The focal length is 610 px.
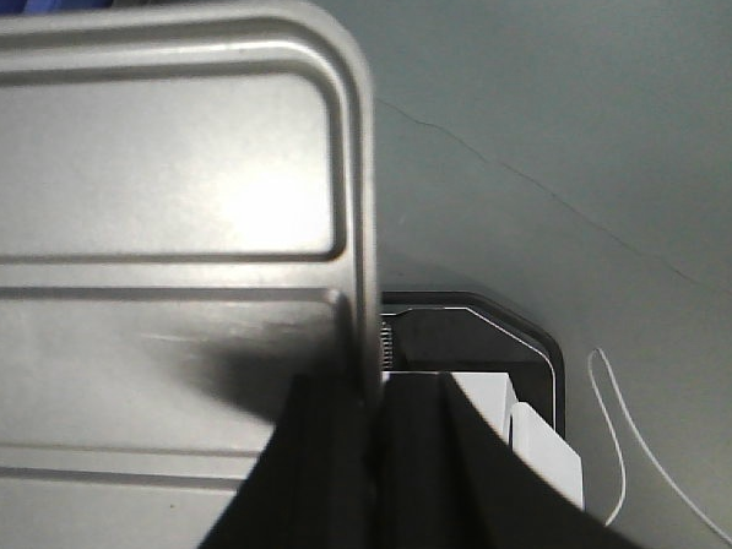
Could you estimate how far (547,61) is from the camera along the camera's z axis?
91.7cm

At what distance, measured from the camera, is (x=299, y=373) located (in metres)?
0.13

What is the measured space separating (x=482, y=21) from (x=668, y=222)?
42.9cm

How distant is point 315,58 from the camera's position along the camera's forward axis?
10.6 cm

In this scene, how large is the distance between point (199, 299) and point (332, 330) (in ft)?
0.10

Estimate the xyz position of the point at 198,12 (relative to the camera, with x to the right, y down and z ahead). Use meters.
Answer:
(-0.028, -0.044, 0.100)

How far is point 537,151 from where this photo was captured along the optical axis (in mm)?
890

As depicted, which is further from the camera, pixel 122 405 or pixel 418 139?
pixel 418 139

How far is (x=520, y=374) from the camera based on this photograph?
0.86 m

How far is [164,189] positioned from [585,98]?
865 millimetres

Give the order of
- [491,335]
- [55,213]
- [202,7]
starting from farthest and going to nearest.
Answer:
[491,335], [55,213], [202,7]

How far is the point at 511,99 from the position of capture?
3.020 ft

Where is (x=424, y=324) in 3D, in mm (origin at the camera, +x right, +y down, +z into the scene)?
(83, 70, 863)

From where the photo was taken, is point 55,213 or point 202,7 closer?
point 202,7

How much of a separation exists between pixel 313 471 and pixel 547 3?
103.9cm

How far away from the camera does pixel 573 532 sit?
0.229 feet

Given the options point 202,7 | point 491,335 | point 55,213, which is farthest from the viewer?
point 491,335

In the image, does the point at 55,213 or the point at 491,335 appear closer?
the point at 55,213

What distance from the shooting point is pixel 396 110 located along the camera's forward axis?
0.93 m

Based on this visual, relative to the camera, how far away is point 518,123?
926 millimetres

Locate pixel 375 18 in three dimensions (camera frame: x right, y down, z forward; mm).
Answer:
(15, -403, 944)

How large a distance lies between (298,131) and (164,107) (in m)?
0.03

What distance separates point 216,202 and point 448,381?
5.6 cm
